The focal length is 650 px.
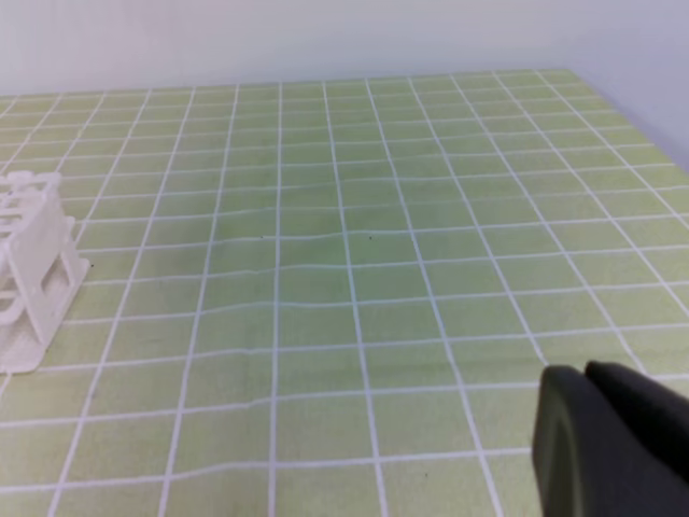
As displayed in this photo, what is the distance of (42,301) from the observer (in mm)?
350

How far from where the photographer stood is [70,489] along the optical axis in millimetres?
287

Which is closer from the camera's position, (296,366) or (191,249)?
(296,366)

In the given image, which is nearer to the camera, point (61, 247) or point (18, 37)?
point (61, 247)

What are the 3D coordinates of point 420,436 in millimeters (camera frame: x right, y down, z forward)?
(41, 74, 306)

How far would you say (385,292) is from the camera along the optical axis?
40.2 centimetres

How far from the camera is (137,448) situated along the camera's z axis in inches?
11.99

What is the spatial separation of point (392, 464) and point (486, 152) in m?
0.35

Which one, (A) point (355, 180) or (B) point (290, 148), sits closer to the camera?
(A) point (355, 180)

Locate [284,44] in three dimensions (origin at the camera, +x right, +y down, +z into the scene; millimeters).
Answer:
(-53, -257, 727)

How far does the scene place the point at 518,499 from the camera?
27.8 cm

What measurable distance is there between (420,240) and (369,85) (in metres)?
0.33

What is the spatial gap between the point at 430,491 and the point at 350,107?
470 millimetres

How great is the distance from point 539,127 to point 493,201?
0.16 meters

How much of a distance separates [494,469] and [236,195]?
0.31 m

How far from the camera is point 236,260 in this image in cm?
43.7

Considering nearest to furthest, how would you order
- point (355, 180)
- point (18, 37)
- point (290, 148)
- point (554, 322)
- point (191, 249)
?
point (554, 322) < point (191, 249) < point (355, 180) < point (290, 148) < point (18, 37)

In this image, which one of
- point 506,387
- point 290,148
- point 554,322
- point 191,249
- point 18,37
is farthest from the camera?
point 18,37

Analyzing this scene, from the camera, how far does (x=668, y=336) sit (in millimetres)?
364

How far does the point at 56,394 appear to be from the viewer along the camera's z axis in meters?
0.34

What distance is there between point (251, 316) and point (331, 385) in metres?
0.08

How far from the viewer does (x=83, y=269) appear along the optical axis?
0.41 metres

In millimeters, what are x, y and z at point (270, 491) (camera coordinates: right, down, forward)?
(-27, 92, 283)
